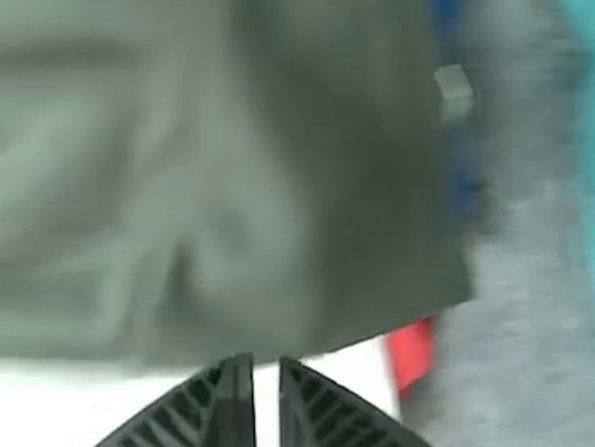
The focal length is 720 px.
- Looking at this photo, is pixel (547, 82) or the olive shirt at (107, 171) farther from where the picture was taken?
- Pixel (547, 82).
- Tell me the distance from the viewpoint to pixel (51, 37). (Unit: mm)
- 178 millimetres.
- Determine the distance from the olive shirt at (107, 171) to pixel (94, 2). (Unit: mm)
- 41 millimetres.
